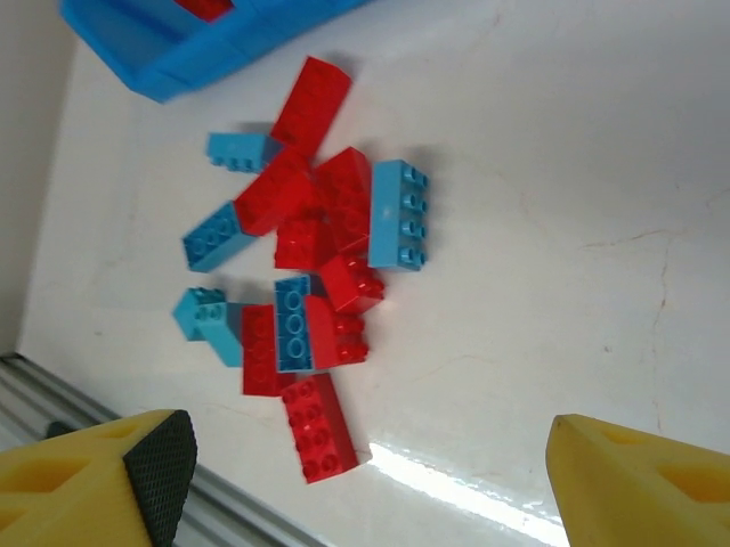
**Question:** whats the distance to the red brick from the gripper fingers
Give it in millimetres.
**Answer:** About 205 mm

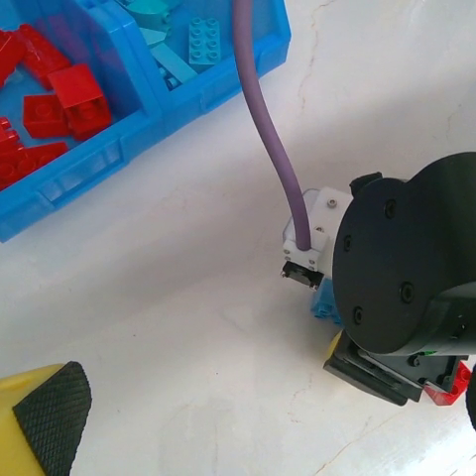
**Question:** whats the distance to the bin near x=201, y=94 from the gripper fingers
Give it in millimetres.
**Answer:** About 294 mm

